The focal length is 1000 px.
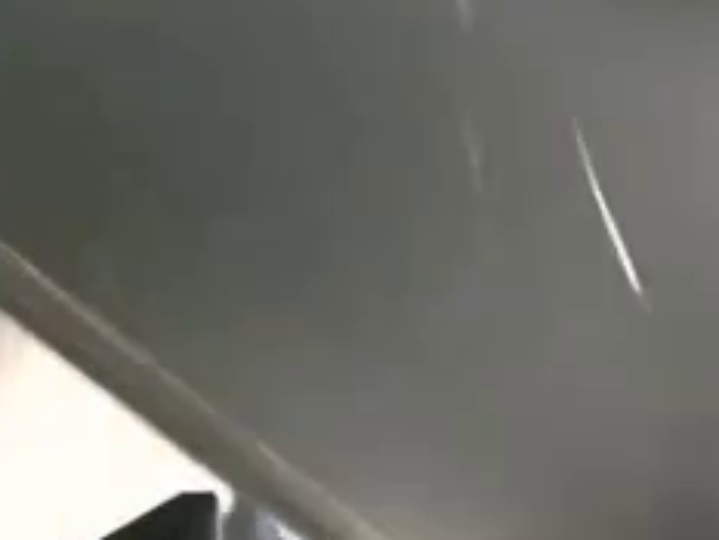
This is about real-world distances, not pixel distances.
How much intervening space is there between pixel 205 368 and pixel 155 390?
0.02m

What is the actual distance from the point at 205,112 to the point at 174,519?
6.67 inches

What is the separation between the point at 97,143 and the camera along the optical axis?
0.27 m

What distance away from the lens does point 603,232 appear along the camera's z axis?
22.0cm

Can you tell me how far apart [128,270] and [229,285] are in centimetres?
3.3

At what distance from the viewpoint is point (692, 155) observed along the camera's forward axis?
0.668ft

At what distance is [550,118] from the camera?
8.43 inches

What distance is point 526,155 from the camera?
220 millimetres

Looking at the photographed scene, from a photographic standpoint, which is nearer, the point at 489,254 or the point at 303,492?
the point at 489,254

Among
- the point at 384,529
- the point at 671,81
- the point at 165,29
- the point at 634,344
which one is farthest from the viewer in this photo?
the point at 384,529

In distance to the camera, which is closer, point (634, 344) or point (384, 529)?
point (634, 344)

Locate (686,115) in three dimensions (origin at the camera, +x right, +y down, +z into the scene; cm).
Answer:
(6.6, -3.1, 20.1)

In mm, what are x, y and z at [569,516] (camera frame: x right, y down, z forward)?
(55, 65, 257)

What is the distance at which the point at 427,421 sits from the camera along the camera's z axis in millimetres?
265

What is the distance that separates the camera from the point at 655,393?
9.06 inches

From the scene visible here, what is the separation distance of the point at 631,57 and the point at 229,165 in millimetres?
104

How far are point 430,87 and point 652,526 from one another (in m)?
0.12

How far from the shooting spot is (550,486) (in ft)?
0.84

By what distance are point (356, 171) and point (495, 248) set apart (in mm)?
37

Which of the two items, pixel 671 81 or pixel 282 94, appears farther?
pixel 282 94

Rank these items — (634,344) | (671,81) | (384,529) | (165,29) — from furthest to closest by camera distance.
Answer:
(384,529) > (165,29) > (634,344) > (671,81)

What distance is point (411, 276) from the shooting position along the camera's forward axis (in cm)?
24.7

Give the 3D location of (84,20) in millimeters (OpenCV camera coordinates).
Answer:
(-66, -60, 258)
